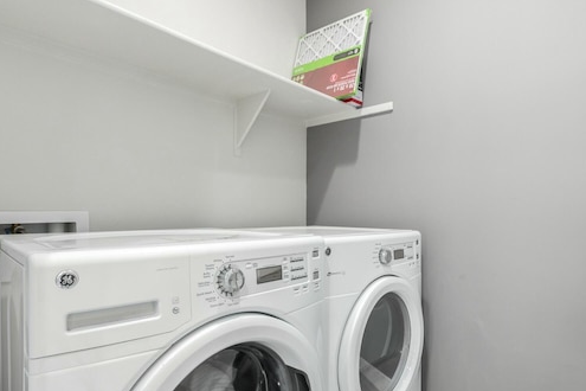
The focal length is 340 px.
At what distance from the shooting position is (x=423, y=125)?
1603 millimetres

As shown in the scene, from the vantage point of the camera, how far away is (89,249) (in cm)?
62

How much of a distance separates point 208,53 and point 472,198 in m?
1.19

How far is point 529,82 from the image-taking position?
51.1 inches

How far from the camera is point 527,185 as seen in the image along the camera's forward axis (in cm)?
128

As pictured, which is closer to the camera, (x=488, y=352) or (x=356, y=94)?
(x=488, y=352)

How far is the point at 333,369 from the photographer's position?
3.29 feet

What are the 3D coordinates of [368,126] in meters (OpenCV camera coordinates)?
(0.41, -0.36, 1.81)

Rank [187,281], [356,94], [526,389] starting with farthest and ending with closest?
[356,94], [526,389], [187,281]

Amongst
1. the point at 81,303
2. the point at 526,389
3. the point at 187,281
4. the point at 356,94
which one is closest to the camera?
the point at 81,303

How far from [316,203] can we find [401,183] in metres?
0.56

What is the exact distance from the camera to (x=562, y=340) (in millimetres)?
1165

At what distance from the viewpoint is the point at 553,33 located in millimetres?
1252

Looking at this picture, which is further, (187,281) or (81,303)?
(187,281)

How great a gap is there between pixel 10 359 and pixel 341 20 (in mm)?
1935

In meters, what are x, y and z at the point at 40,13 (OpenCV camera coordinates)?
(-0.71, -0.51, 1.09)

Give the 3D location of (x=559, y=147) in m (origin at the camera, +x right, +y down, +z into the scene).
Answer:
(1.00, -0.18, 1.21)

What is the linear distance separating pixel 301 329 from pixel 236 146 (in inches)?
42.5

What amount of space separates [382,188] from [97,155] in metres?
1.23

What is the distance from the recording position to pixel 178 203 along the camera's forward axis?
60.2 inches

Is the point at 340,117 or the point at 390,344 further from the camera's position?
the point at 340,117

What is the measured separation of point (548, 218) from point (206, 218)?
1.42 metres

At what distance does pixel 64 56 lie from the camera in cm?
128
